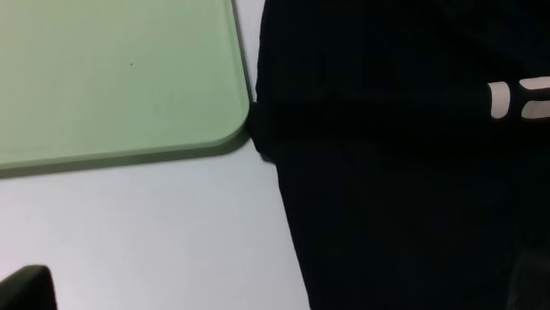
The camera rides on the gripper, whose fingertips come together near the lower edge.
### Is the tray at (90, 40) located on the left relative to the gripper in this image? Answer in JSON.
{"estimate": true}

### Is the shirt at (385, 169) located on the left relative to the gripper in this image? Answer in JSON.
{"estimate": false}

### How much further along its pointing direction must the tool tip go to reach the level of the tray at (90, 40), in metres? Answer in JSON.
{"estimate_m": 0.355}

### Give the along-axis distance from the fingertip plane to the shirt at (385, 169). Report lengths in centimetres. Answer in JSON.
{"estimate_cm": 26.9}

